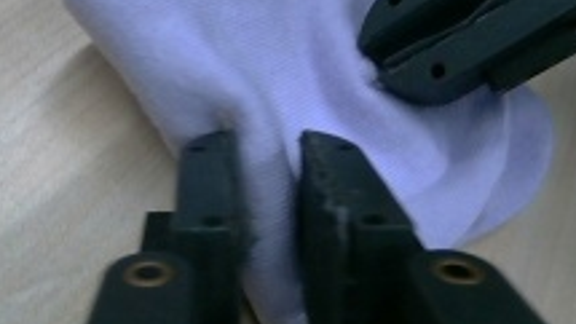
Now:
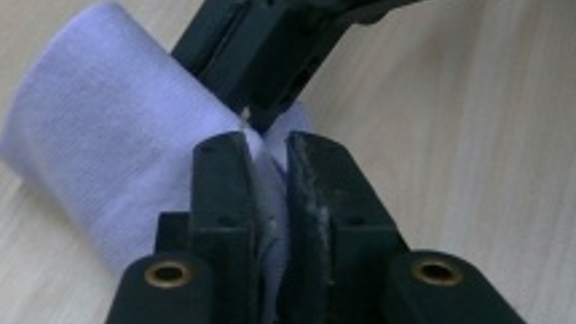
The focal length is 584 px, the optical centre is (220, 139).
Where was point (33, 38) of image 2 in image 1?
out of view
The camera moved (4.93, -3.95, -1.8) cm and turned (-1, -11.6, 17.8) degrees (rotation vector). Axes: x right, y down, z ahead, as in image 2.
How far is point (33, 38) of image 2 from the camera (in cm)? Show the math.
In image 1: out of view, so can't triangulate
Estimated depth ≈ 17.5 cm
